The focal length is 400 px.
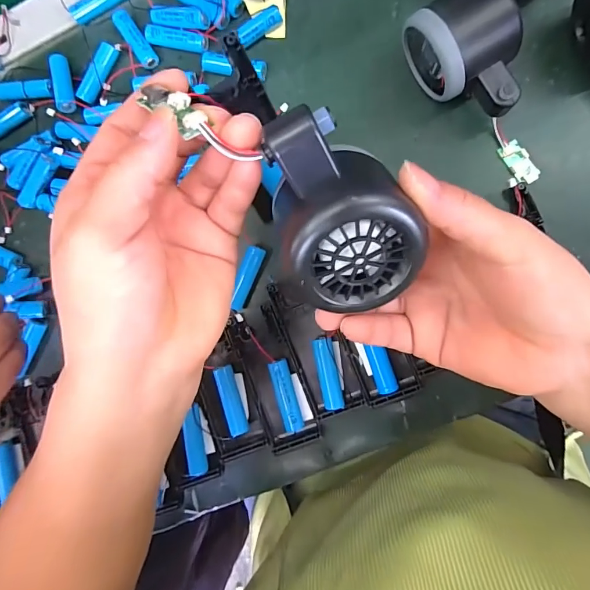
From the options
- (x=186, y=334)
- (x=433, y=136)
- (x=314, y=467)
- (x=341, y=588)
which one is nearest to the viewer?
(x=186, y=334)

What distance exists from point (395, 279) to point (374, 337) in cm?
3.8

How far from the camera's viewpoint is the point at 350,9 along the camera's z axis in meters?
0.28

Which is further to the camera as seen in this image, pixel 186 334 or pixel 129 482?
pixel 129 482

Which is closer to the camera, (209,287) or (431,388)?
(209,287)

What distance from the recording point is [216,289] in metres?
0.17

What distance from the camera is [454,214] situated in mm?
149

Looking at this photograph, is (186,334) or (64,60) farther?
(64,60)

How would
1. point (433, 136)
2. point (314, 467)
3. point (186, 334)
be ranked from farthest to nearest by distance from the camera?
point (314, 467) → point (433, 136) → point (186, 334)

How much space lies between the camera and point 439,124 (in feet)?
0.92

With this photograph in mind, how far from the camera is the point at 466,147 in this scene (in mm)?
279

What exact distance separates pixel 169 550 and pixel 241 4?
0.73m

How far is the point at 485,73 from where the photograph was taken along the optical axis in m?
0.24

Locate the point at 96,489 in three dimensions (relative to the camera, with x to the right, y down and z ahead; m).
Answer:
(-0.087, 0.084, 0.189)

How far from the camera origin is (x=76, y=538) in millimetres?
208

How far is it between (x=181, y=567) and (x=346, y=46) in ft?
2.43

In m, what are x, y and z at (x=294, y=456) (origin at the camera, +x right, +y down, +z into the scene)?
(0.000, 0.120, 0.319)

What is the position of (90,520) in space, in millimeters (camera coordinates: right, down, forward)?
(-96, 105, 204)

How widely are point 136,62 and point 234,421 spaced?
0.939ft

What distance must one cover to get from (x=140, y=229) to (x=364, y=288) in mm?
89

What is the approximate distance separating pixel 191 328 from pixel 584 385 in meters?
0.17

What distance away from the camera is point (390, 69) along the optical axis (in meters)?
0.28

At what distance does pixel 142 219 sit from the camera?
5.68 inches
